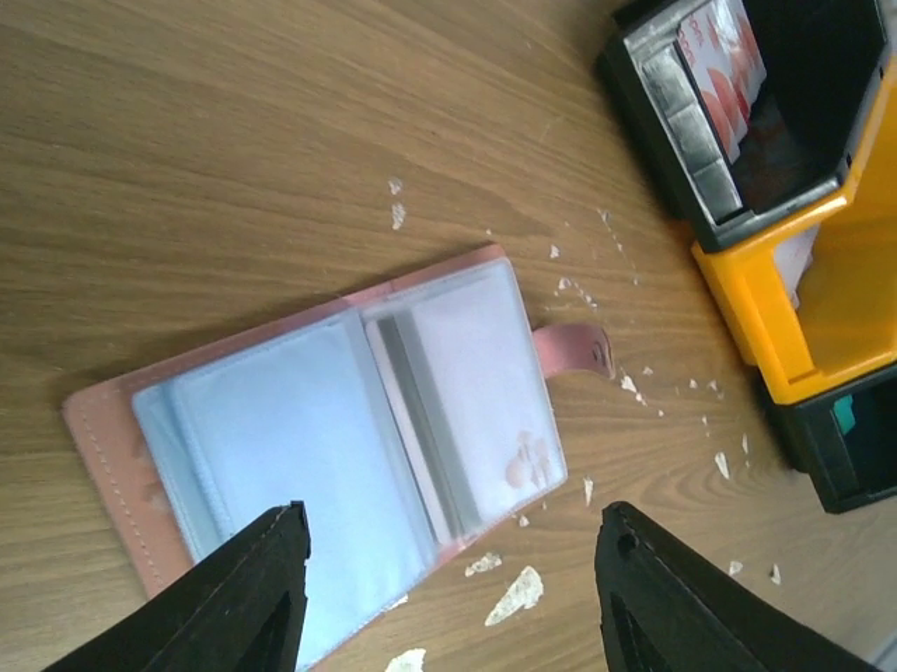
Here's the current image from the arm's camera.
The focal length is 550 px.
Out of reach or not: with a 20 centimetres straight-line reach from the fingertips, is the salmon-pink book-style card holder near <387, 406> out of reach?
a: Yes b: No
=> b
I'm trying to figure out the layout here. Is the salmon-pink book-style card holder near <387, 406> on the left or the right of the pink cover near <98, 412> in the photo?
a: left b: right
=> b
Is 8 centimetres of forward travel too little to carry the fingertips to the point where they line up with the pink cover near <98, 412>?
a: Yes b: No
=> b
